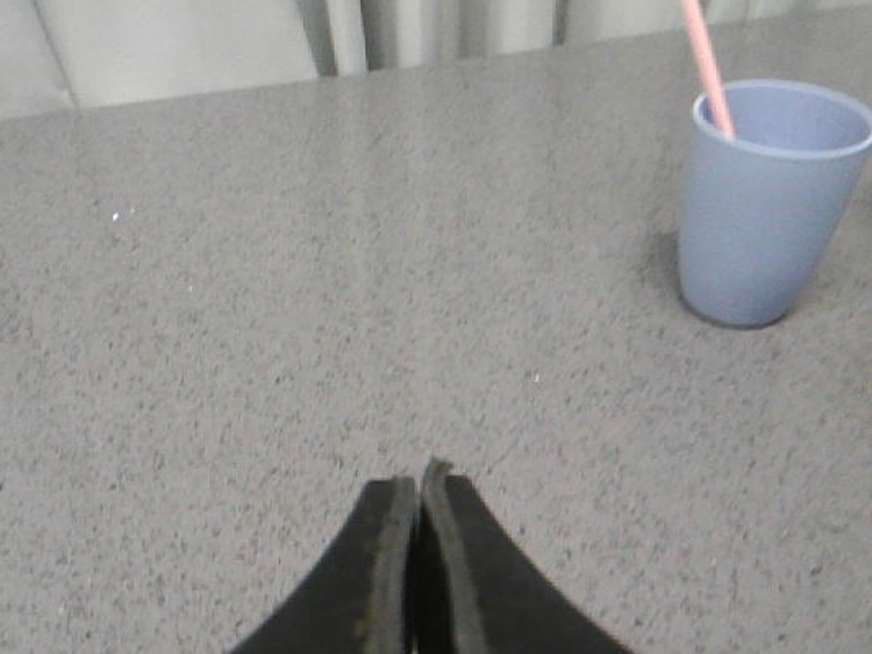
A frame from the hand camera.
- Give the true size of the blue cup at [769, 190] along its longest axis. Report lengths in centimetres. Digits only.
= 11.8
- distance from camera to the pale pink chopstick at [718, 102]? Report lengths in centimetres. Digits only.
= 38.0
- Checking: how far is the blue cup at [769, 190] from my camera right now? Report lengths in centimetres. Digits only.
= 35.1
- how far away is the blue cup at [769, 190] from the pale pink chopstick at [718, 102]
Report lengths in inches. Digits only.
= 2.2
